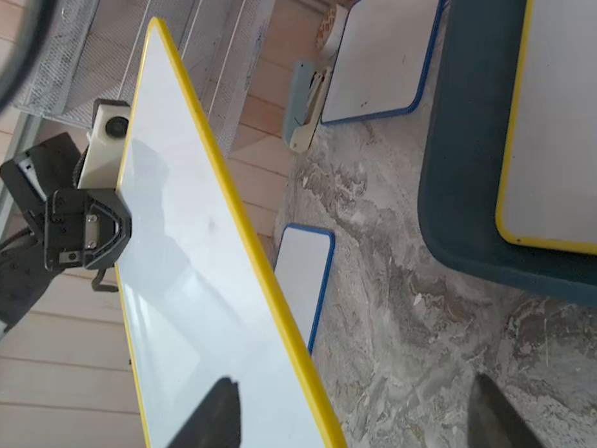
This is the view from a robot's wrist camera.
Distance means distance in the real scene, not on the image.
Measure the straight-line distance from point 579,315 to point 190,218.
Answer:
~0.233 meters
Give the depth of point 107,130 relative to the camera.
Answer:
Maybe 0.402 meters.
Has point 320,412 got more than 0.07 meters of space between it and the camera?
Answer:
Yes.
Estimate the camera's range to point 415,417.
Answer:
Somewhere near 0.376 meters.
